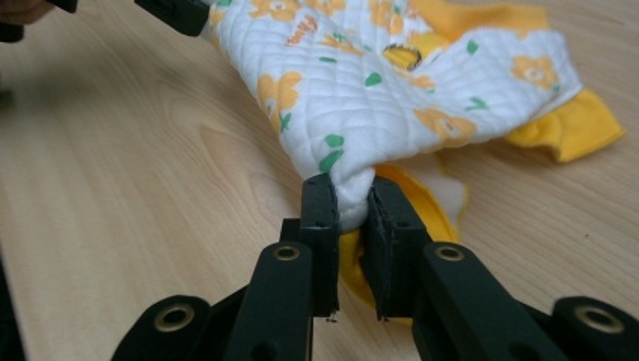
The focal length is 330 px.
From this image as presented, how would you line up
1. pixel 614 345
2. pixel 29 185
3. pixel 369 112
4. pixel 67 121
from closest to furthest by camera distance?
pixel 614 345
pixel 369 112
pixel 29 185
pixel 67 121

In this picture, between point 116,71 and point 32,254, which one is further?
point 116,71

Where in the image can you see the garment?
(377,97)

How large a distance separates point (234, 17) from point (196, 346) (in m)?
0.175

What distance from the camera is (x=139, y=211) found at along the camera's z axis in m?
0.184

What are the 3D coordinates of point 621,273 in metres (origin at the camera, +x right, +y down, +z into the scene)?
(0.132, 0.041, 0.142)

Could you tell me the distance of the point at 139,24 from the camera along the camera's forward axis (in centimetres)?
30.8

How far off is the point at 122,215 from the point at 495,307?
0.190m

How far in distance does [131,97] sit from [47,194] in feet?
0.294

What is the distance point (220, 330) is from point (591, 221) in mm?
177

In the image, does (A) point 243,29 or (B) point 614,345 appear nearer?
(B) point 614,345

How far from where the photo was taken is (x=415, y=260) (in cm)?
7.5

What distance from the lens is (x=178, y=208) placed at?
0.183 m

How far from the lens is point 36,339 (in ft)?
0.485

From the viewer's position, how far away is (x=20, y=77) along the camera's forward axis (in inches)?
10.83

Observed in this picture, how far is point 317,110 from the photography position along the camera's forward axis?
11.9cm

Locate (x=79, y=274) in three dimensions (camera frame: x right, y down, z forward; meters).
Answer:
(-0.121, 0.048, 0.164)

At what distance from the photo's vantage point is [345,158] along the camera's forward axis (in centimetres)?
10.1
